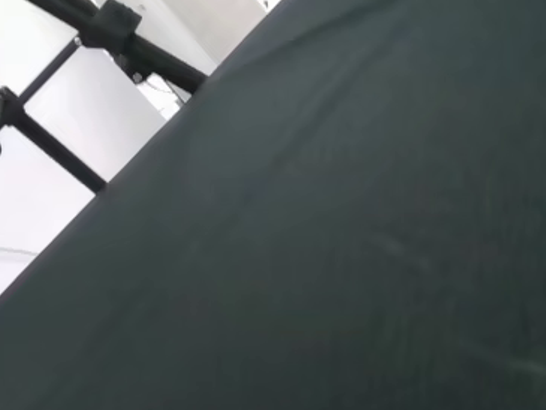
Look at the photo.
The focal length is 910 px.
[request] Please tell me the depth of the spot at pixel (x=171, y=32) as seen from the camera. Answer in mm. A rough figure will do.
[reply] approx. 2769 mm
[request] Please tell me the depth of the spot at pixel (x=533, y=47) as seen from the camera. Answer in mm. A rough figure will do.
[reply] approx. 335 mm
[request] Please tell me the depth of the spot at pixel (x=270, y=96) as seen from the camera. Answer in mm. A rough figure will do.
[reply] approx. 541 mm
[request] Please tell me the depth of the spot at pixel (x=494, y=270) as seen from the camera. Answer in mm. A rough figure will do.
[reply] approx. 238 mm
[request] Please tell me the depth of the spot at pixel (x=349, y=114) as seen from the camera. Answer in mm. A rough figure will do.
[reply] approx. 417 mm
